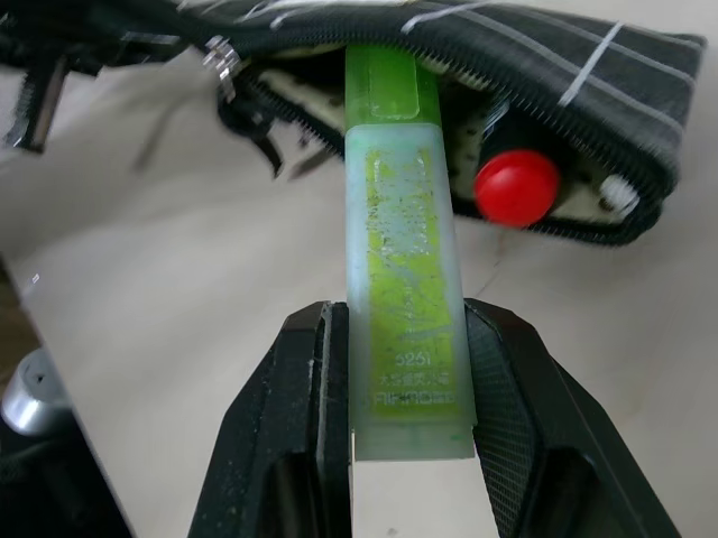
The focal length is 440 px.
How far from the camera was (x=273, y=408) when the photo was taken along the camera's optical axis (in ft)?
0.20

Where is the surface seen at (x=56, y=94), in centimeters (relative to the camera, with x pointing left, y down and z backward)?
(12.0, -7.1, -17.7)

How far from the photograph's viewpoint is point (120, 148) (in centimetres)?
27.1

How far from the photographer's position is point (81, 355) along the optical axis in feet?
0.80

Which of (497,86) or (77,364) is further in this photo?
(77,364)

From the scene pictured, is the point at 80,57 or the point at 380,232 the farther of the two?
the point at 80,57

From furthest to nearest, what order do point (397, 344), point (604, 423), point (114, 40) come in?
1. point (114, 40)
2. point (397, 344)
3. point (604, 423)

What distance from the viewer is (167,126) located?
262mm

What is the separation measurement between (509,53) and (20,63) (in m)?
0.19

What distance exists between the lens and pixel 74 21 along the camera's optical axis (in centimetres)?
17.0

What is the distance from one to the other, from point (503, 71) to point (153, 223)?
0.21 metres

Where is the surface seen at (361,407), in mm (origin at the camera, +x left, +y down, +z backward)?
(-1, 25, -81)

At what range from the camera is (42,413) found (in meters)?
0.29

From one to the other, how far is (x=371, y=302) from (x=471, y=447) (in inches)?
1.26

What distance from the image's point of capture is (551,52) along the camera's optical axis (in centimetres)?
9.8

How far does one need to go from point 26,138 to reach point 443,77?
16.2cm

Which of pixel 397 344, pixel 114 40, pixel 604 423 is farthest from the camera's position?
pixel 114 40

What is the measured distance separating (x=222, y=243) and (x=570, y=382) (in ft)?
0.62

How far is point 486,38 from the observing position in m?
0.10

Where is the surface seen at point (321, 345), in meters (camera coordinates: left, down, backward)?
(0.006, 0.013, -0.075)

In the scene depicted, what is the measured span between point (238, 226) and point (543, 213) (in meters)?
0.16

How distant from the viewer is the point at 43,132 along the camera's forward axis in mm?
176

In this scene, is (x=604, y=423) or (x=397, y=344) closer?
(x=604, y=423)
